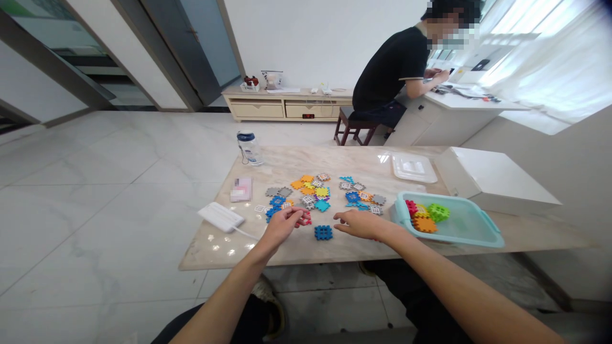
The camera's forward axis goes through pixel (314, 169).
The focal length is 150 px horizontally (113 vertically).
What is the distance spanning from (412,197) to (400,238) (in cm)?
29.3

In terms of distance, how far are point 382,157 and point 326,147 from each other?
12.60 inches

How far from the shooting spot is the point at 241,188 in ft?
1.99

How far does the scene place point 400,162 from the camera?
2.626ft

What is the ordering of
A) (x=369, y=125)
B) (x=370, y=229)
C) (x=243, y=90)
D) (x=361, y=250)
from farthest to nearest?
(x=243, y=90) > (x=369, y=125) > (x=361, y=250) > (x=370, y=229)

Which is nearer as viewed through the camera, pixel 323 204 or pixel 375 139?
pixel 323 204

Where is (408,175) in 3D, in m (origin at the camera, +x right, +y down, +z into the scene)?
(0.450, 0.038, 0.722)

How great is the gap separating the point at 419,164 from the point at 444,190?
196mm

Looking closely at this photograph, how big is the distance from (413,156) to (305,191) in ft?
2.21

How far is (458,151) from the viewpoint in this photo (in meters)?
0.71

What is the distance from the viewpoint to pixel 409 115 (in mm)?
1083

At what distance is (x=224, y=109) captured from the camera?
79.12 inches

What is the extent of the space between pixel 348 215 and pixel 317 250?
200mm

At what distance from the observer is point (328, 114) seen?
6.182ft

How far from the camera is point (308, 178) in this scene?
0.68 meters

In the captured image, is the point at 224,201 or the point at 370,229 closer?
the point at 370,229

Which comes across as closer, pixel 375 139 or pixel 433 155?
pixel 433 155

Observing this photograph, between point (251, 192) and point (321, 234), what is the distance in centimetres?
33.3

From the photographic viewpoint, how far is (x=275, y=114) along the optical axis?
5.904ft

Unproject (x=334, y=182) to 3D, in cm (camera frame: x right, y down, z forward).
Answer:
(8.9, 7.9, 66.0)

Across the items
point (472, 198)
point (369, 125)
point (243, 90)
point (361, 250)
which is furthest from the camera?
point (243, 90)

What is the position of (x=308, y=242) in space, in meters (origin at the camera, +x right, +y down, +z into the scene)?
(-0.017, 0.303, 0.473)

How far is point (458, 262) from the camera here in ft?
2.58
